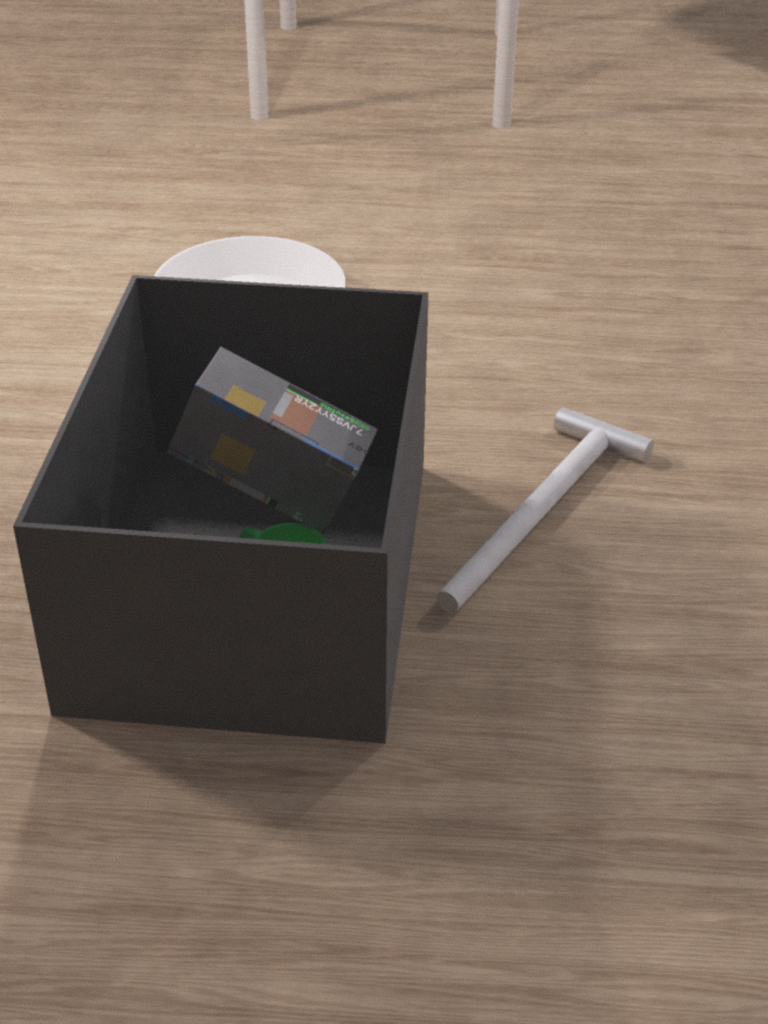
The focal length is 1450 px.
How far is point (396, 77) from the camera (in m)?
2.412
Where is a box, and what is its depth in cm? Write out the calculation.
Pixel: (271, 440)
Opposite edges: (190, 397), (351, 481)
Size in pixels = √((351 - 190)² + (481 - 397)²) = 182 px
Physical size ≈ 16.4 cm
Distance = focal length · physical size / size in pixels = 1450 · 16.4 / 182 = 130.7 cm
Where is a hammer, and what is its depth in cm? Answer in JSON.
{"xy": [544, 498], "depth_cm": 150.5}
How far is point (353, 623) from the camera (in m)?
1.186
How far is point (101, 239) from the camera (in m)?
1.976
